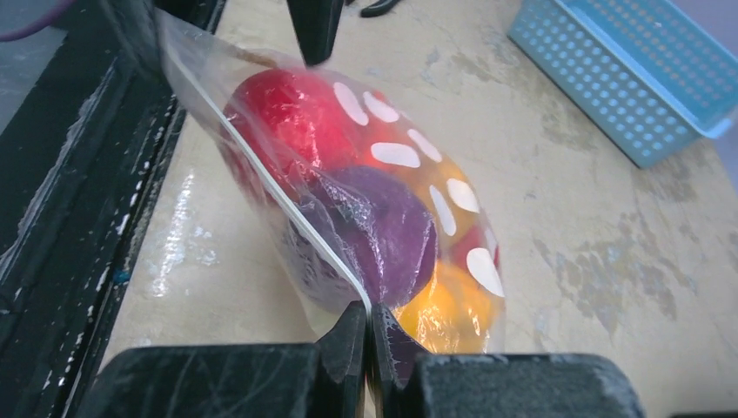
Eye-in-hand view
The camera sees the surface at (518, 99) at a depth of 49.3 cm.
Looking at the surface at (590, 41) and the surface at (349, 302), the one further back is the surface at (590, 41).
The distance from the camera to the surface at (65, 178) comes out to 30.4 cm.
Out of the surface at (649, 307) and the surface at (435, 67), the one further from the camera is the surface at (435, 67).
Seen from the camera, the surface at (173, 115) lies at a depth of 35.8 cm.
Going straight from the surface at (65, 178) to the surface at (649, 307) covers 56.3 cm.
